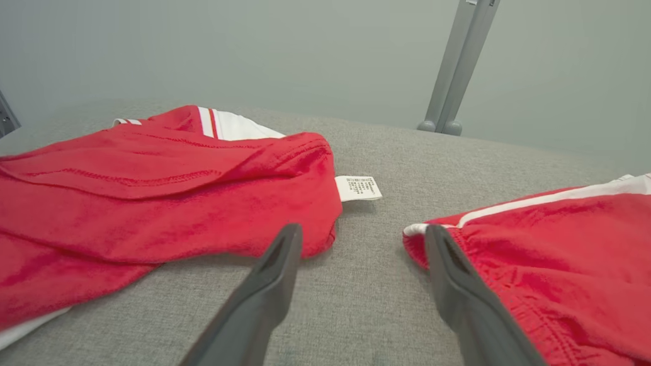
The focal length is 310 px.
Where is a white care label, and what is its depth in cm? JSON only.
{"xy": [356, 186], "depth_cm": 22.8}
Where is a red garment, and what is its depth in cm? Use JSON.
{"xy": [143, 194], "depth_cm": 19.1}
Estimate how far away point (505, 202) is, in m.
0.248
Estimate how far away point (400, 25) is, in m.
0.554
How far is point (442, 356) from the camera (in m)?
0.166
